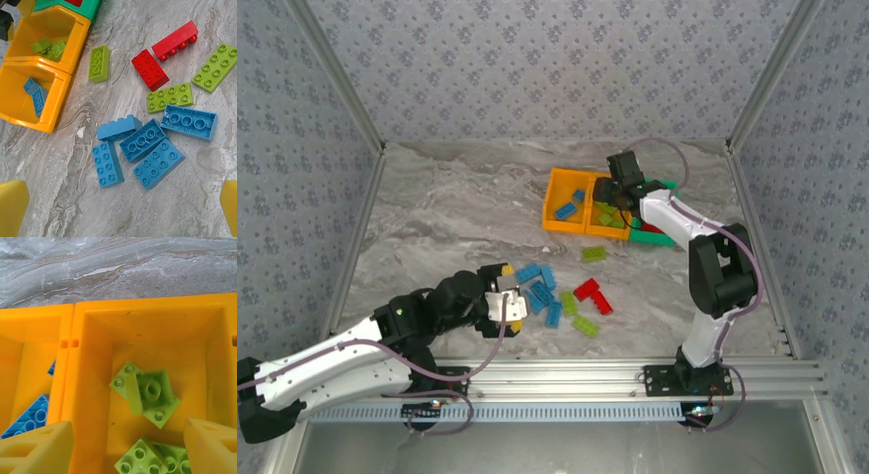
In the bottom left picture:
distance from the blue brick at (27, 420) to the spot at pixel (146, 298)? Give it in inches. The blue brick at (27, 420) and the spot at pixel (146, 298) sit about 7.4 in from each other.
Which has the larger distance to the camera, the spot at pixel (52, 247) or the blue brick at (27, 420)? Of the spot at pixel (52, 247) and the blue brick at (27, 420), the camera is farther from the spot at pixel (52, 247).
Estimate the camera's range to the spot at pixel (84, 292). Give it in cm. From where the picture was taken, the spot at pixel (84, 292) is about 25.1 cm away.
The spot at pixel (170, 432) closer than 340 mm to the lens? Yes
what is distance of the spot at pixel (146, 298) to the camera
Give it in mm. In camera coordinates, the spot at pixel (146, 298) has a depth of 228 mm.
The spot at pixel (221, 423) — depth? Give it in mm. Along the camera's viewing axis, the spot at pixel (221, 423) is 132 mm out.
